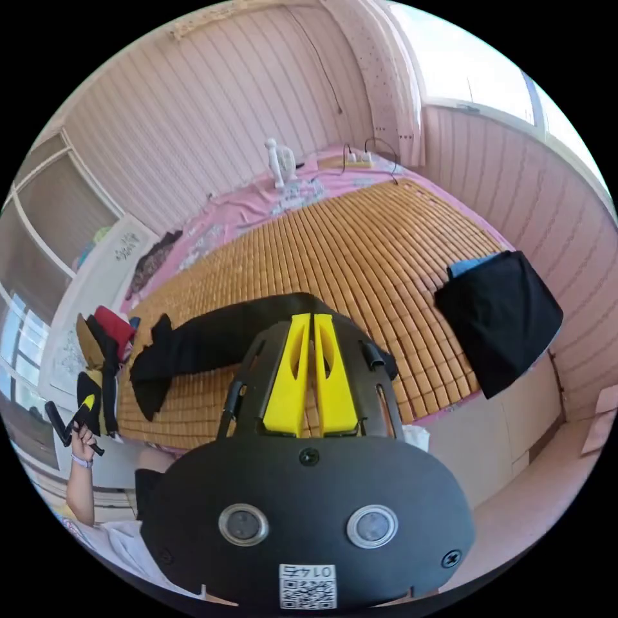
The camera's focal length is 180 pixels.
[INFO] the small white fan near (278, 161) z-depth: 76.3 cm
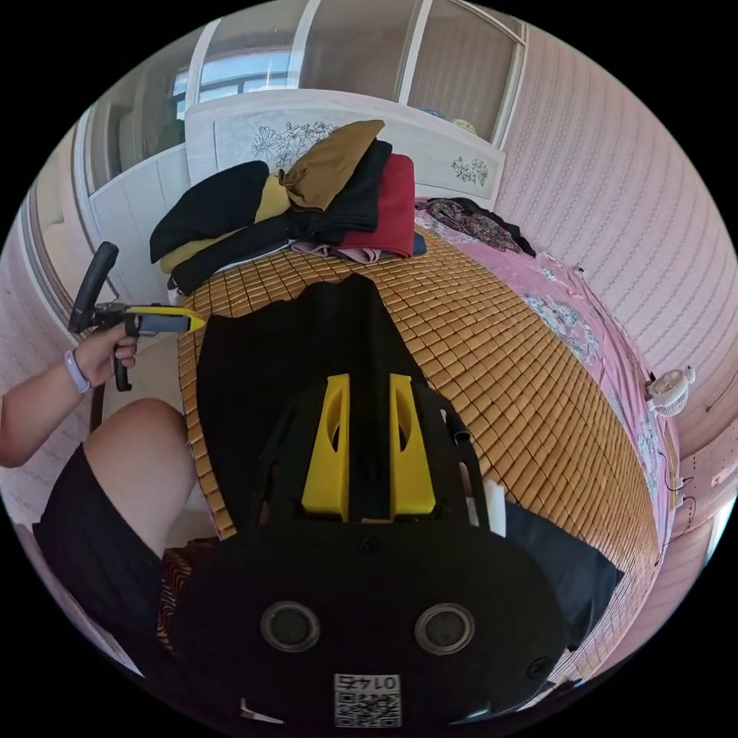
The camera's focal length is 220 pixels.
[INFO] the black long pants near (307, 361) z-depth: 27.1 cm
